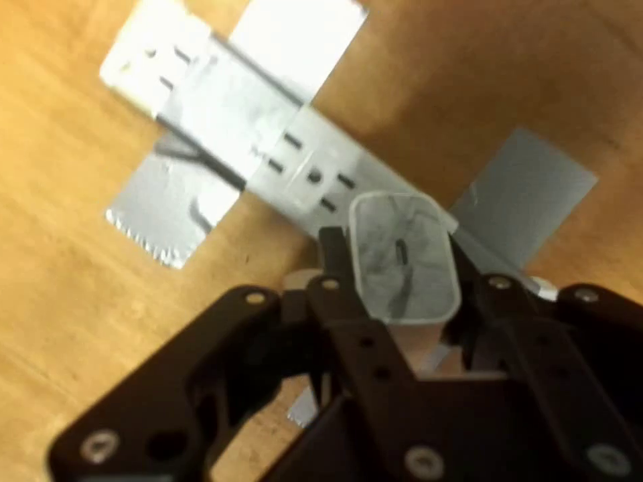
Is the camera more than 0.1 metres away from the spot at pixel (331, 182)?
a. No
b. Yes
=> b
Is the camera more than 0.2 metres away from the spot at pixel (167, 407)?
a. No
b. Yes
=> a
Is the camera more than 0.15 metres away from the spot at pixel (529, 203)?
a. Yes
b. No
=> a
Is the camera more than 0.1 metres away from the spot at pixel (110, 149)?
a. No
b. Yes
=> b
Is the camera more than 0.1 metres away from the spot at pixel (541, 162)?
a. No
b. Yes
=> b
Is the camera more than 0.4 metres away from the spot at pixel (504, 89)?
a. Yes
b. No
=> b
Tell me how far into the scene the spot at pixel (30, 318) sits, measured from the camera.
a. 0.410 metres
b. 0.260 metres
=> b
